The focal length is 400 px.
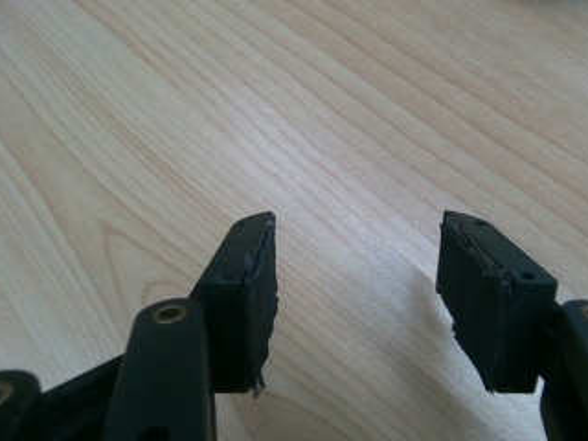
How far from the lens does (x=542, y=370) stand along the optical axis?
68mm

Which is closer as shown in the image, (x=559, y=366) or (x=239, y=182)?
(x=559, y=366)

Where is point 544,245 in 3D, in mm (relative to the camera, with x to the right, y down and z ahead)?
(81, 8, 122)

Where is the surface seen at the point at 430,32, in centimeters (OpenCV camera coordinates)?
(5.7, -7.8, 16.2)

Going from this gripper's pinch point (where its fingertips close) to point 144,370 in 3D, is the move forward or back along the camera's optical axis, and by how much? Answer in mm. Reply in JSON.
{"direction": "back", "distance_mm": 55}

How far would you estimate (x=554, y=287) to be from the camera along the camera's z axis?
0.214ft

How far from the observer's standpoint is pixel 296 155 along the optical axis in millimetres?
149

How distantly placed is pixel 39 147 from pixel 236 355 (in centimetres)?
14.5

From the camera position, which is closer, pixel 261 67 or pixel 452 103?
pixel 452 103

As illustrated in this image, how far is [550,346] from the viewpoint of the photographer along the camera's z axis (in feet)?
0.22

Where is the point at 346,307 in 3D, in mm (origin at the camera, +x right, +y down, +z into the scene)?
(17, 28, 126)

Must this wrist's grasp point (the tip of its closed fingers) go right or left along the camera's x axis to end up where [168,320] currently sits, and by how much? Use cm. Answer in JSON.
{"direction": "left", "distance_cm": 3.8}

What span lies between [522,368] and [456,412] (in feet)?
0.16

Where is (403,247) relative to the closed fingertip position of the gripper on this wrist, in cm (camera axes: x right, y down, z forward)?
(1.9, 0.2, 1.8)

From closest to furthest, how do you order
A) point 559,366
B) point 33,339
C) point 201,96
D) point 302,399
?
1. point 559,366
2. point 302,399
3. point 33,339
4. point 201,96

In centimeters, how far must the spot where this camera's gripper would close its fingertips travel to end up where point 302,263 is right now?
2.8

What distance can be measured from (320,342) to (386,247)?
37 mm

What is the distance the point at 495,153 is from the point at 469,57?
0.146ft

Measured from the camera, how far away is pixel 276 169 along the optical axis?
0.15 metres

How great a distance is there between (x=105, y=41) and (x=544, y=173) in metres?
0.19

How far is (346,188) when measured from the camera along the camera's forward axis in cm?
14.1

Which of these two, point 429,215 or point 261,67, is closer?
point 429,215

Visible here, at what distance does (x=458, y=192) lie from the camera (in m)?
0.13

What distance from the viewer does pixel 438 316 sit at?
12.0 cm

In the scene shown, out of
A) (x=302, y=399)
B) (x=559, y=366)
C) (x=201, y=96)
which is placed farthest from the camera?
(x=201, y=96)

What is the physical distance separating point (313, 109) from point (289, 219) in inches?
1.85

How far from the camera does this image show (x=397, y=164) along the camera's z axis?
0.14m
